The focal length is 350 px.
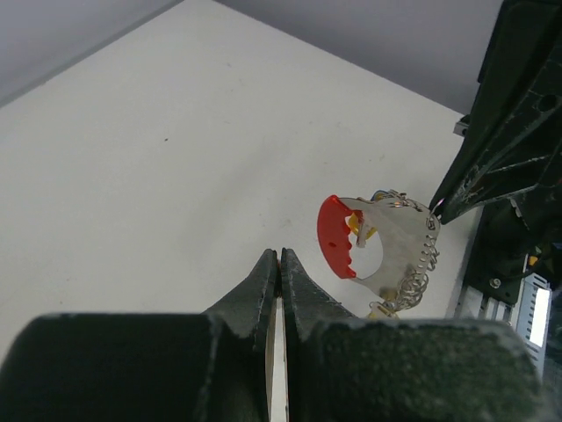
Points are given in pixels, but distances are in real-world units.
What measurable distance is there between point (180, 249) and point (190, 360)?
1.389ft

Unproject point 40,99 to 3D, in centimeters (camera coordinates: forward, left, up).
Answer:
(54.1, 38.2, 18.2)

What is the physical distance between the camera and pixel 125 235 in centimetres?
43.7

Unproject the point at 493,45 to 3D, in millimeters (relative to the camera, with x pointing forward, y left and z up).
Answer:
(204, -128, 102)

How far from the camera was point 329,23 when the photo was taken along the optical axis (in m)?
0.713

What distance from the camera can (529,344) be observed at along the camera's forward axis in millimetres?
429

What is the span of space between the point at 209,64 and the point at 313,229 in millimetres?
383

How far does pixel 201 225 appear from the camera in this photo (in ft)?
1.504

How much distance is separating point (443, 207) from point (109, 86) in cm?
57.6

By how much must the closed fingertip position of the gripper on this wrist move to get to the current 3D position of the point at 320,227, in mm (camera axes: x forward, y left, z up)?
(111, -30, 8)

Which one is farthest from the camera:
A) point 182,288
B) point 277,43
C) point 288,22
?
point 288,22

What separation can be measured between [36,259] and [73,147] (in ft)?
0.587

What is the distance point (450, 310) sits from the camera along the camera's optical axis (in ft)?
1.444

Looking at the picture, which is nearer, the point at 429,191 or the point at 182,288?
the point at 182,288

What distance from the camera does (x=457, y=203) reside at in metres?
0.200

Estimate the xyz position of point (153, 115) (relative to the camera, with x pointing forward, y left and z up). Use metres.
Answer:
(0.552, 0.206, 0.159)

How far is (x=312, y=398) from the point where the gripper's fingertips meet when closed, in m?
0.106

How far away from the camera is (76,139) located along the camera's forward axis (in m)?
0.508

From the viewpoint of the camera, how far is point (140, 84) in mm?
586

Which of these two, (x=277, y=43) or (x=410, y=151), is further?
(x=277, y=43)

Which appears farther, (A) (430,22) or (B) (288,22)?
(B) (288,22)

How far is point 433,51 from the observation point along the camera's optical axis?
25.62 inches

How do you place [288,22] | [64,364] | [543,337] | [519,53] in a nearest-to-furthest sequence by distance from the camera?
[64,364] → [519,53] → [543,337] → [288,22]

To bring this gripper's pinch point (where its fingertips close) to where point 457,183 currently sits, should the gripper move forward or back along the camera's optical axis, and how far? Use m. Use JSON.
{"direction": "forward", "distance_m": 0.051}

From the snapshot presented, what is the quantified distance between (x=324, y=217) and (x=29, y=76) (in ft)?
1.914

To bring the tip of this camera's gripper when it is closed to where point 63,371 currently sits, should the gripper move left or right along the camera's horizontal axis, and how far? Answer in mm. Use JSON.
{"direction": "left", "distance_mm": 20}

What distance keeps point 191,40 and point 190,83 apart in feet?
0.437
